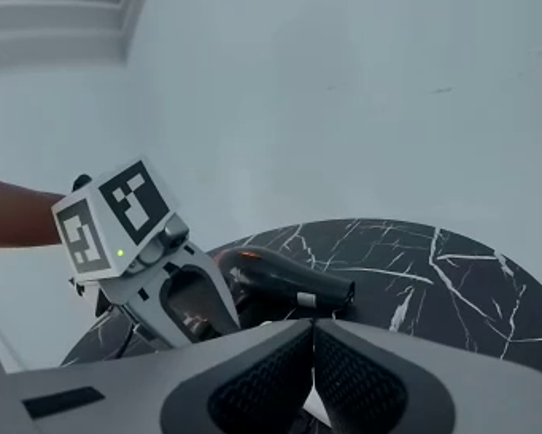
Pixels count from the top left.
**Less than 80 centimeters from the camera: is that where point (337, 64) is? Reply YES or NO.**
YES

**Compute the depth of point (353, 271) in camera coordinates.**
39.3 centimeters

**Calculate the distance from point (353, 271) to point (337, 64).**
50.0 centimeters

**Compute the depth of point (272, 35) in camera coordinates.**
58.6 centimeters

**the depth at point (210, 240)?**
105.7 centimeters

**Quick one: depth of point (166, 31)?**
79.3 centimeters

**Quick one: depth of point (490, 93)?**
34.3 centimeters

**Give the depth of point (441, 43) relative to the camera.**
36.6 centimeters

